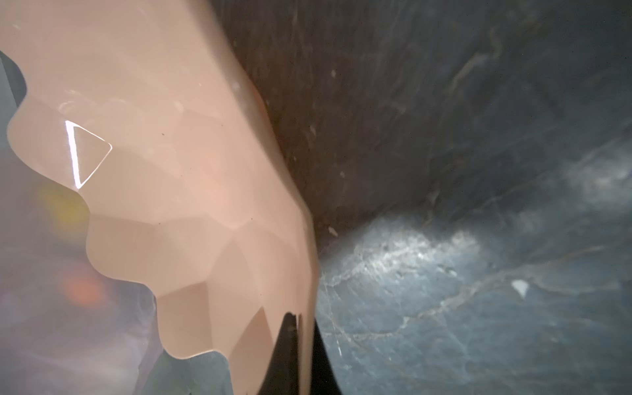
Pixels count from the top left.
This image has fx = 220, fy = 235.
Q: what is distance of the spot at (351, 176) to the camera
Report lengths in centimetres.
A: About 10.8 cm from the camera.
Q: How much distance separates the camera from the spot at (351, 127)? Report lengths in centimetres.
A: Close to 9.9 cm.
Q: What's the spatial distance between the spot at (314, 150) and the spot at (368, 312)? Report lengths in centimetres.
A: About 9.7 cm.
